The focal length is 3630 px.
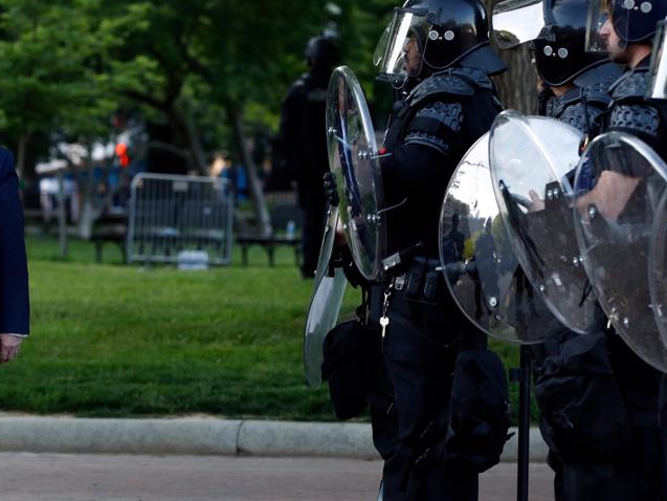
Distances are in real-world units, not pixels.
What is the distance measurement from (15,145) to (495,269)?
59.4 m

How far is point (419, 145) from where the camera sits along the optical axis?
11.1m

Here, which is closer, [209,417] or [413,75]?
[413,75]

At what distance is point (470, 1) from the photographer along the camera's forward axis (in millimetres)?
11584

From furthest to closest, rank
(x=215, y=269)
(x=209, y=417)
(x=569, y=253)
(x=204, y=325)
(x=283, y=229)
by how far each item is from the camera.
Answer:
(x=283, y=229) > (x=215, y=269) > (x=204, y=325) > (x=209, y=417) > (x=569, y=253)

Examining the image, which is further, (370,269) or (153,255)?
(153,255)

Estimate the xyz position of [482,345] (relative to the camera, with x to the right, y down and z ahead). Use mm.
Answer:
(467, 298, 11393)

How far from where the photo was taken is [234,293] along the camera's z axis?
32856mm

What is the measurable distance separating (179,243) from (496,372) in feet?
103

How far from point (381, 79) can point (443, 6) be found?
0.53m

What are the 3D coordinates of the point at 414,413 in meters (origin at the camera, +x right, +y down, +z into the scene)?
(0.25, 0.51, 11.39)

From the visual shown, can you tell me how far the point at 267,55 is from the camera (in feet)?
221

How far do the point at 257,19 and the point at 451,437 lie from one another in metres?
54.9

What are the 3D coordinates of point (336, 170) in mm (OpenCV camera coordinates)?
(10, -259, 11720)

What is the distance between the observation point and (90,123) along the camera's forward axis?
2258 inches

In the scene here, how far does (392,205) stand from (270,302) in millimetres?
19280

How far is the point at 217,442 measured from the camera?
19.4 meters

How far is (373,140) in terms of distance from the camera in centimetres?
1118

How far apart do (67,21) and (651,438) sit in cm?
4574

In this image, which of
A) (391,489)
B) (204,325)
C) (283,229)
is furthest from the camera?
(283,229)

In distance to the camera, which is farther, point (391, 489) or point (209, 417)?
point (209, 417)

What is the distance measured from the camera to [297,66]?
6932 centimetres

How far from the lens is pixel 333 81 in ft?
39.2
